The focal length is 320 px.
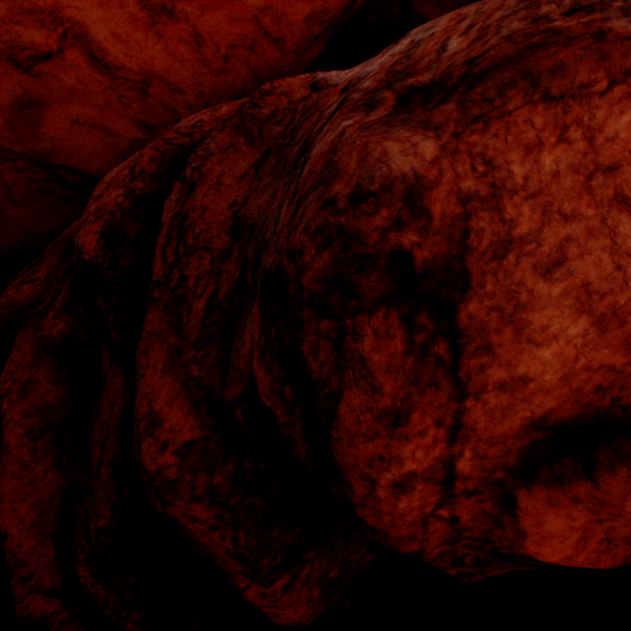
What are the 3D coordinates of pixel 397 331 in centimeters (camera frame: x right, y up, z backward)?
(42, -8, -162)

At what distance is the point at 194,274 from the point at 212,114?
7.44 ft

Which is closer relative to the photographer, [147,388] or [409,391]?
[409,391]

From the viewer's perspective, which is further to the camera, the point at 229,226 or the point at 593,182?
the point at 229,226

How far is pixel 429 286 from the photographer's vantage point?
158 cm

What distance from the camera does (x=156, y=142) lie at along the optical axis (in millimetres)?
3355

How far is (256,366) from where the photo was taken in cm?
198

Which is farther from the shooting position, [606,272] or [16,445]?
[16,445]

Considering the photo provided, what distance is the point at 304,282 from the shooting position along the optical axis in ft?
5.62

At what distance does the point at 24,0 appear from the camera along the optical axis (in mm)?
4242

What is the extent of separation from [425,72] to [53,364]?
4.64 metres

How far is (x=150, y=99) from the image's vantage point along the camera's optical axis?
214 inches

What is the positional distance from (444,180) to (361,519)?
6.02 feet

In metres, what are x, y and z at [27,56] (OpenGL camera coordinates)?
(-4.25, 3.81, -4.64)

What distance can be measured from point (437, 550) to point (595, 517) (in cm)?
81

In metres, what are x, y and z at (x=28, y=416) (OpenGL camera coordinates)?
(-3.21, -1.13, -3.53)

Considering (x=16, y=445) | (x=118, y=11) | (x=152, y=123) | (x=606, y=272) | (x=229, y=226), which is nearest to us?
(x=606, y=272)

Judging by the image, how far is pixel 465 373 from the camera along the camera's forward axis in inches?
61.6

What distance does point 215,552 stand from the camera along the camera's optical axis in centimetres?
247

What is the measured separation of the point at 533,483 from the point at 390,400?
865 millimetres

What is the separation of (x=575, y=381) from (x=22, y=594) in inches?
220

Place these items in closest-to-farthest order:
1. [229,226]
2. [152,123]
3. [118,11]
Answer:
[229,226] < [118,11] < [152,123]

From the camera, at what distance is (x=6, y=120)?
501 centimetres
